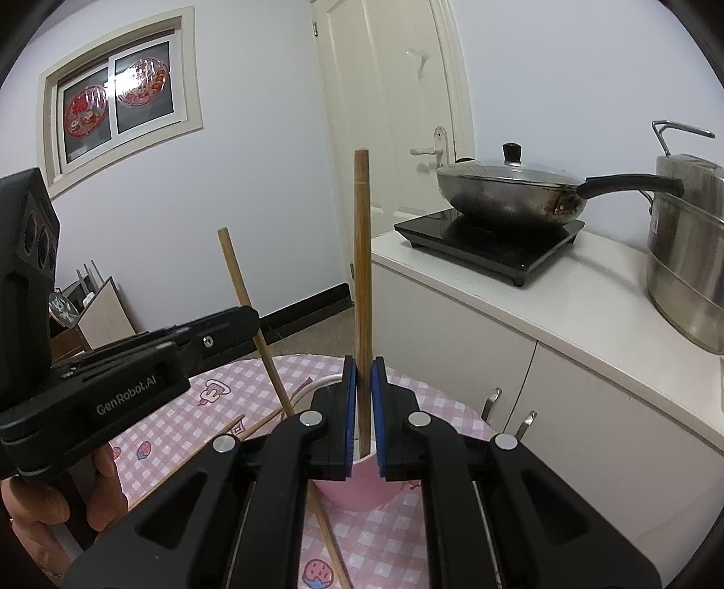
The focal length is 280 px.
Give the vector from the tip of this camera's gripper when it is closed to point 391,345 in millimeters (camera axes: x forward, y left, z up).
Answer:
(477, -65, -73)

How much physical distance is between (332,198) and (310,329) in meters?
0.805

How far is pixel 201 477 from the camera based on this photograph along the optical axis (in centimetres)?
5.2

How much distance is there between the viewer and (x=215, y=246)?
53.62 inches

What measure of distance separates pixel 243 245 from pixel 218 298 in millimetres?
340

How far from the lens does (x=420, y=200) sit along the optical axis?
1041 mm

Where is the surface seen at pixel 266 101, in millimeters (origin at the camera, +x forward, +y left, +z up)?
(1188, 509, 1049)

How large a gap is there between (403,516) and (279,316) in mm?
1614

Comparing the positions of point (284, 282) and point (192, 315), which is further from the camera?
point (284, 282)

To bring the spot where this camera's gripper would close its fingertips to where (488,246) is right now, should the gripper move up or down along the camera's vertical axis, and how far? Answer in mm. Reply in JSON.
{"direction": "up", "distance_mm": 113}

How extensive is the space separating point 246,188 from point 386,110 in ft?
2.709

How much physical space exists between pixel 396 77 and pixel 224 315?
112.1 cm

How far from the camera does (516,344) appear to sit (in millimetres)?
316

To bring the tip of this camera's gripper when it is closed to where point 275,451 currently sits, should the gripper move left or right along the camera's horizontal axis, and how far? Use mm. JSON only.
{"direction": "left", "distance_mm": 24}

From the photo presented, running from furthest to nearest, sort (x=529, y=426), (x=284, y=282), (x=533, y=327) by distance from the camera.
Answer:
(x=284, y=282) → (x=529, y=426) → (x=533, y=327)

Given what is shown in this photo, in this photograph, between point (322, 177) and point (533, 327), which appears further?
point (322, 177)

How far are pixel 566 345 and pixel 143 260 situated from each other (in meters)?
1.675

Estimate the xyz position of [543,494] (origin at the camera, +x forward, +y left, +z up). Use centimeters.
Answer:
(4.5, -4.5, -4.9)

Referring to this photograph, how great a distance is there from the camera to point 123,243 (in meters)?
1.056

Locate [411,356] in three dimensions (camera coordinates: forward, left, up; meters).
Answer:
(0.547, -0.101, -0.122)

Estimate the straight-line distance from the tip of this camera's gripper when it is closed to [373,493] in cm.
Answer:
12.4

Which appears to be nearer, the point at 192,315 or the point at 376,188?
the point at 376,188

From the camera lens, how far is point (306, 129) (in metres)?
1.367

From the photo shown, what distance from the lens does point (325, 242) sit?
1.704m

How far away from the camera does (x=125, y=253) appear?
108.0 centimetres

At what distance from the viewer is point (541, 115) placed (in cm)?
50.0

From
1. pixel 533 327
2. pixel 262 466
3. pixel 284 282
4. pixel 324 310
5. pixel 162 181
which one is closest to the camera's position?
pixel 262 466
